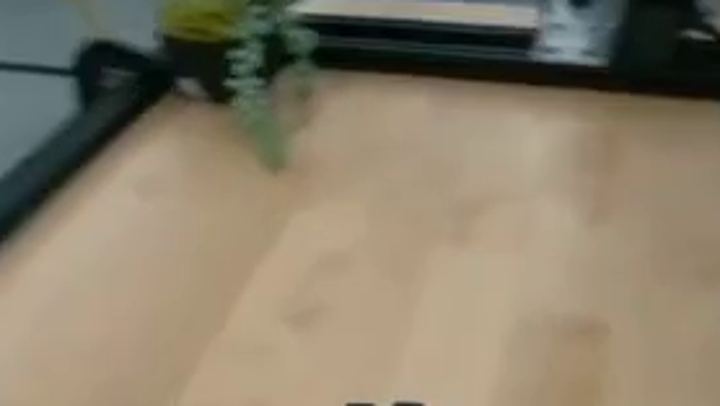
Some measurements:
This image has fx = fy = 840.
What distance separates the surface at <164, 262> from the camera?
18.9 in
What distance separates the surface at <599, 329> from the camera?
16.7 in
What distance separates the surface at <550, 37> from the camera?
27.8 in
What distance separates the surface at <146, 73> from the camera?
26.3 in
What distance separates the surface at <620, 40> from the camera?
26.2 in
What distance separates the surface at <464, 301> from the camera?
17.6 in
